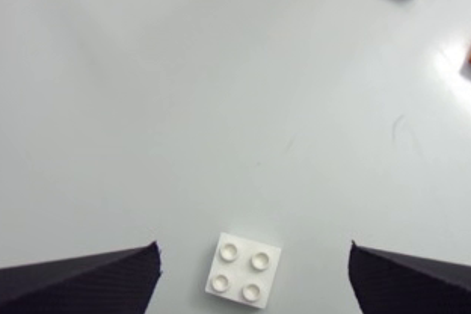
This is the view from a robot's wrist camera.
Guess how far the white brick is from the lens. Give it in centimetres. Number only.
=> 16.5
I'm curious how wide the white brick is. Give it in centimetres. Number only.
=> 3.2
